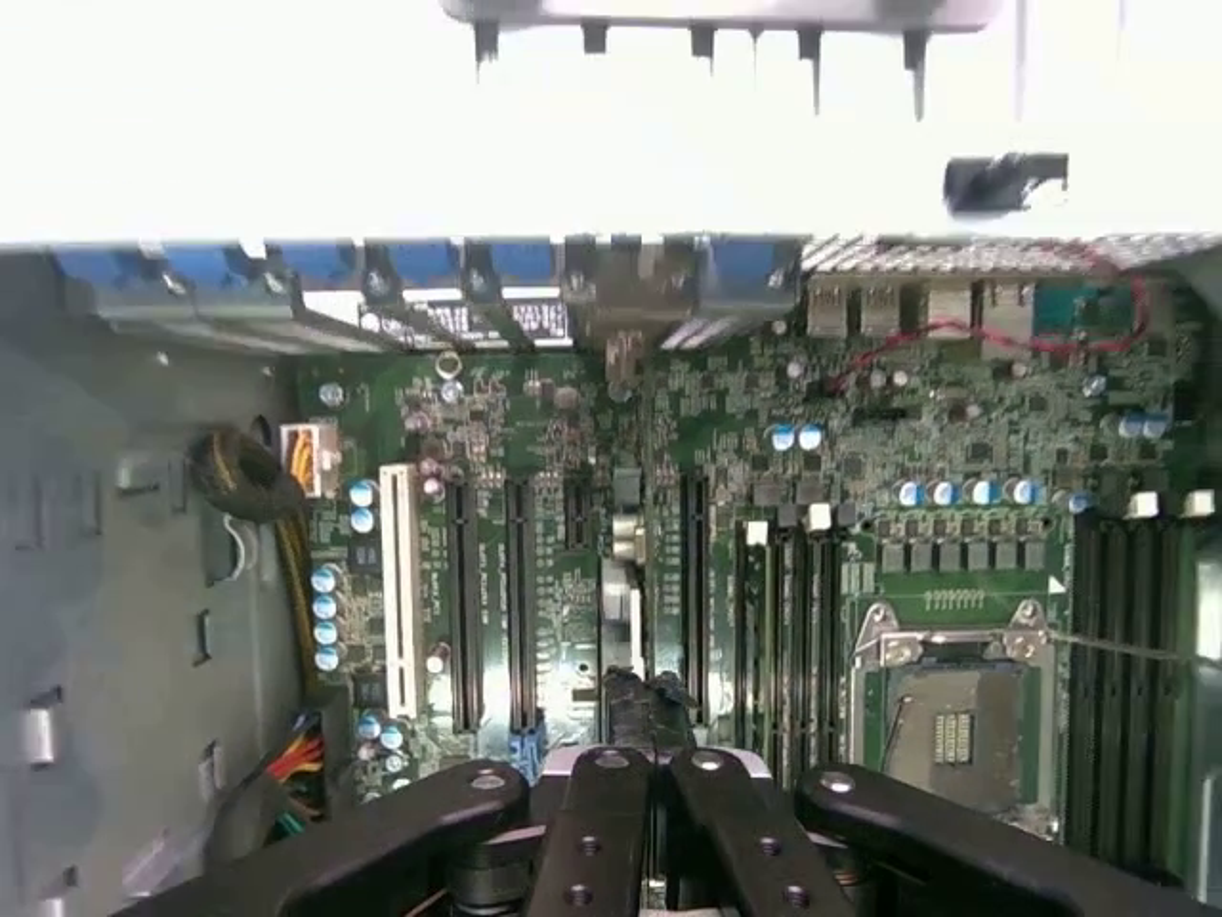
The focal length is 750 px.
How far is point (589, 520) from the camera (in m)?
0.27
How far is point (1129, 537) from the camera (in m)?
0.27
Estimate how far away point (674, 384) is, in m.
0.26
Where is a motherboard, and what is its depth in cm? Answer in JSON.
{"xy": [825, 514], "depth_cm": 25.1}
